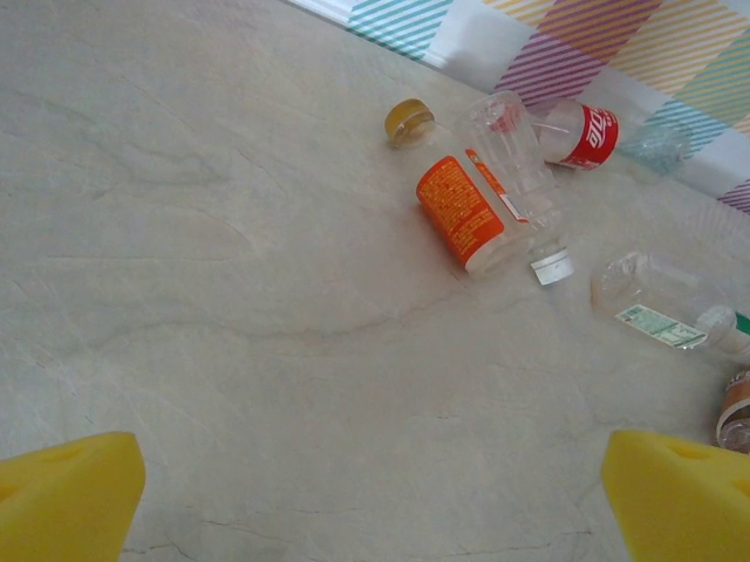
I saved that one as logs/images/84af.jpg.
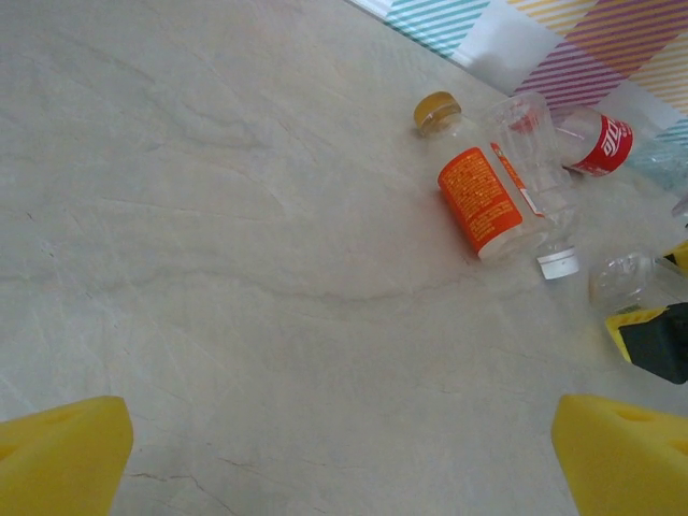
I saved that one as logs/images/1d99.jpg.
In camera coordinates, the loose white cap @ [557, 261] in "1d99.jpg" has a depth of 0.366 metres.
